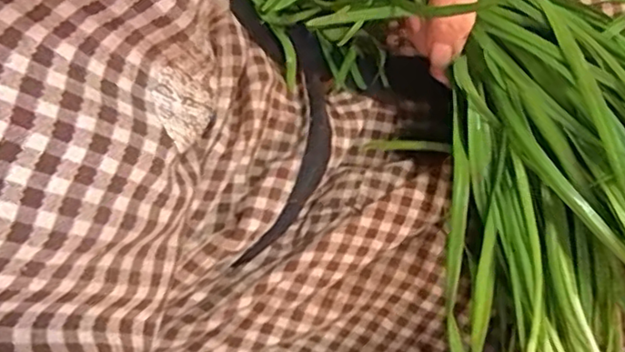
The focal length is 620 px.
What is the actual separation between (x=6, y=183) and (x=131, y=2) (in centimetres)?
6.5

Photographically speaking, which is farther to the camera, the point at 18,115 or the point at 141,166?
the point at 141,166

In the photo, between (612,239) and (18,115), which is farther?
(612,239)

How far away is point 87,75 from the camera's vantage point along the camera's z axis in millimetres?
214

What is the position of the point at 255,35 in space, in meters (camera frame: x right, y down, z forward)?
(-0.030, -0.079, 0.350)

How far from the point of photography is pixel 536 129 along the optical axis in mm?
295

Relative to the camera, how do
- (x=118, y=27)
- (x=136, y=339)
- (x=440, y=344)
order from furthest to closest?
(x=440, y=344), (x=136, y=339), (x=118, y=27)

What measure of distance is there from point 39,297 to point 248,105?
0.484ft

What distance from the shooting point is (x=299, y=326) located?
33.4 centimetres

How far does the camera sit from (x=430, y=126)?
0.382 metres

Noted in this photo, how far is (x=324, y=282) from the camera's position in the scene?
1.076 ft

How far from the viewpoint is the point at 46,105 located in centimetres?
20.0

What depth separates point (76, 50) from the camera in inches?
8.30

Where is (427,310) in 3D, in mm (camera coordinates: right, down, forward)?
(65, 75, 342)

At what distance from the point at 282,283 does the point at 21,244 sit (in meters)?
0.152

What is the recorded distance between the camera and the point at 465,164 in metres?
0.314

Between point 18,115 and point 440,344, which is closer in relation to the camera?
point 18,115

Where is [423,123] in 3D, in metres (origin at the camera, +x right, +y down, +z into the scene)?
(0.071, -0.033, 0.382)

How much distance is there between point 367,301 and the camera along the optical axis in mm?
339

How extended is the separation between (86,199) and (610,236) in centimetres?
22.6

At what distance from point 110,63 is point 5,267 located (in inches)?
2.82

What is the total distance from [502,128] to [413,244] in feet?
0.266

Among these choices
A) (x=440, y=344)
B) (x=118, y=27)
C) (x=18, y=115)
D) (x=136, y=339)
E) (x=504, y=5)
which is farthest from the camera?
(x=440, y=344)
